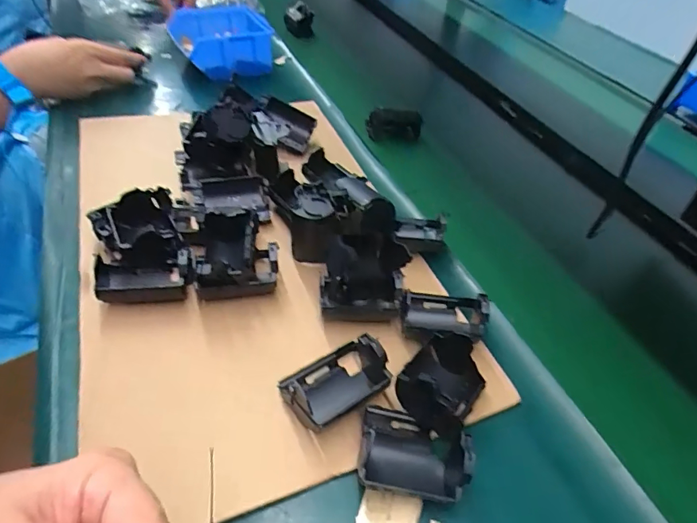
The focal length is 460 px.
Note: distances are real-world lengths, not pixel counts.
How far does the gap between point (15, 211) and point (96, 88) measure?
0.219 meters

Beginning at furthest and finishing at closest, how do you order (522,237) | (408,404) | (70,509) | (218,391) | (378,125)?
(378,125), (522,237), (218,391), (408,404), (70,509)

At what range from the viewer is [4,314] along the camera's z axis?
737 millimetres

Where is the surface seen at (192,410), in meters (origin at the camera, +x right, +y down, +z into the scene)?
(-0.112, 0.108, 0.342)

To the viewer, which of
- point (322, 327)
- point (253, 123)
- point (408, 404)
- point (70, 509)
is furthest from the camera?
point (253, 123)

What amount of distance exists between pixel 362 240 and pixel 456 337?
0.117 metres

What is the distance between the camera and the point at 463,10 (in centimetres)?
132.3

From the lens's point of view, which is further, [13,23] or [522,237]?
[13,23]

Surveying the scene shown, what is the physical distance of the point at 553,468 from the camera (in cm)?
31.7

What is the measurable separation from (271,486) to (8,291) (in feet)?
2.087

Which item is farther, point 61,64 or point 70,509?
point 61,64

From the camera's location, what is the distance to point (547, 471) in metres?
0.316

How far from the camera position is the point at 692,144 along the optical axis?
0.877 m

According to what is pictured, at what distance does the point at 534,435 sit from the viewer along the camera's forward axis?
0.332 metres

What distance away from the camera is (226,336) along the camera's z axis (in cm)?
37.7

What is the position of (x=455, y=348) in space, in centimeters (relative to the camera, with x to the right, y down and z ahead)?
(8.5, 6.9, 35.3)

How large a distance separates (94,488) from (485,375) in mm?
263

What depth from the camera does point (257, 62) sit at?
0.723 m

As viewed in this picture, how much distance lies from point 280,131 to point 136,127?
252 millimetres

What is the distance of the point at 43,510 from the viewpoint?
16.9 centimetres

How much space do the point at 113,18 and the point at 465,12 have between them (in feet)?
3.094

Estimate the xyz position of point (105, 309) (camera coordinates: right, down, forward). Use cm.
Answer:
(-19.8, 4.0, 39.3)

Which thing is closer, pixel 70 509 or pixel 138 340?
pixel 70 509
